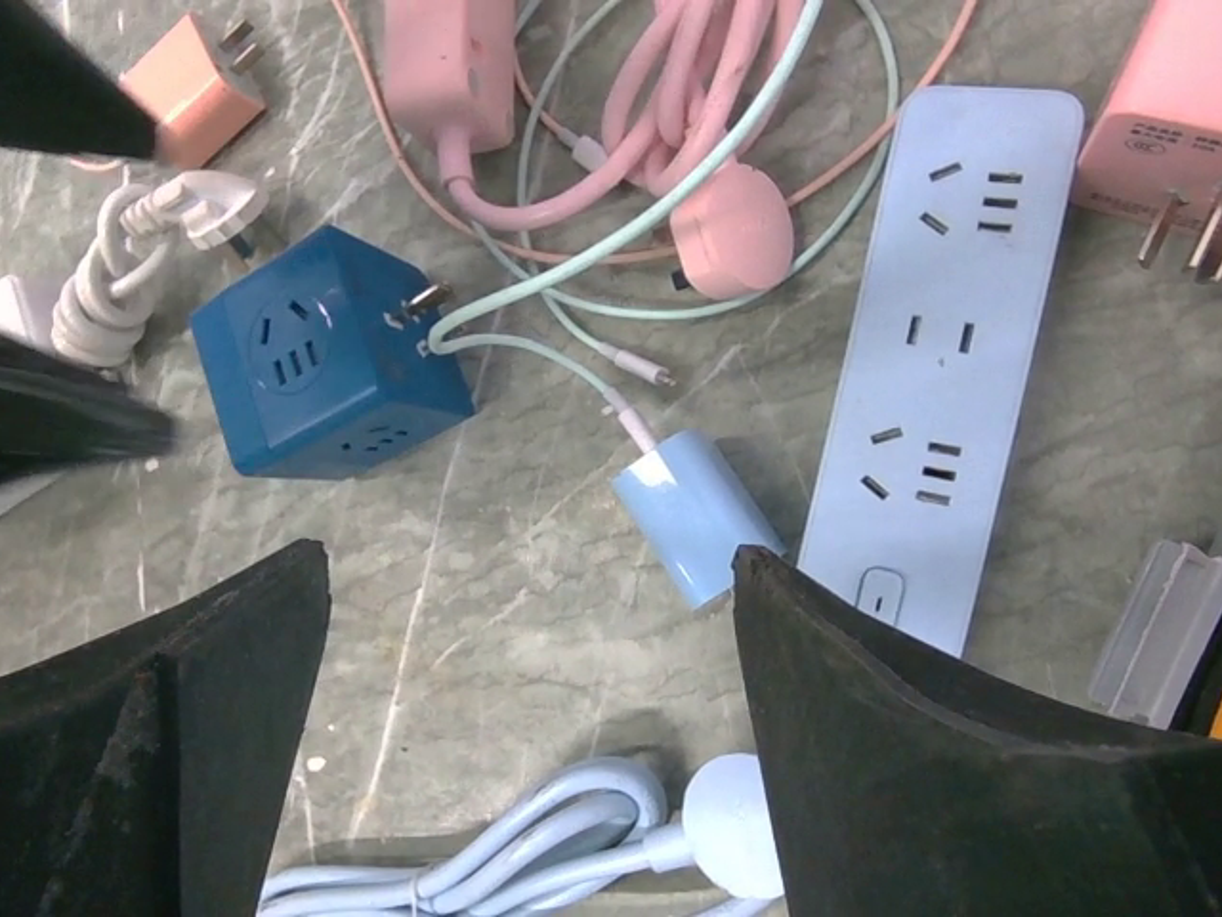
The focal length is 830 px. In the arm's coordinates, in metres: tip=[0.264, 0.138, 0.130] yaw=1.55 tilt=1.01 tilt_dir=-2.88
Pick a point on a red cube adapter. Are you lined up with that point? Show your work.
Red cube adapter: pixel (1215, 161)
Spot straight below the gripper: (659, 546)
Gap right in the picture: about 0.126 m
Gap up in the picture: about 0.084 m
Picture right, in the arm's axes = (cos(yaw), sin(yaw)) = (cos(1.55), sin(1.55)) = (0.021, 1.000)
Picture up, in the arm's axes = (-sin(yaw), cos(yaw)) = (-1.000, 0.021)
Move = gap right * picture right + gap up * picture up = 0.126 * (0.021, 1.000) + 0.084 * (-1.000, 0.021) = (-0.081, 0.128) m
New position = tip + move = (0.264, 0.138) + (-0.081, 0.128) = (0.183, 0.266) m
Distance to move = sqrt((-0.081)^2 + 0.128^2) = 0.151 m
Lined up (within 0.02 m)? 0.151 >= 0.02, so no
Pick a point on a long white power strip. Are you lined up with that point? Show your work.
Long white power strip: pixel (986, 142)
Spot straight below the gripper: (659, 546)
Gap right in the picture: about 0.084 m
Gap up in the picture: about 0.103 m
Picture right, in the arm's axes = (cos(yaw), sin(yaw)) = (cos(1.55), sin(1.55)) = (0.021, 1.000)
Picture up, in the arm's axes = (-sin(yaw), cos(yaw)) = (-1.000, 0.021)
Move = gap right * picture right + gap up * picture up = 0.084 * (0.021, 1.000) + 0.103 * (-1.000, 0.021) = (-0.101, 0.086) m
New position = tip + move = (0.264, 0.138) + (-0.101, 0.086) = (0.163, 0.224) m
Distance to move = sqrt((-0.101)^2 + 0.086^2) = 0.133 m
Lined up (within 0.02 m)? 0.133 >= 0.02, so no
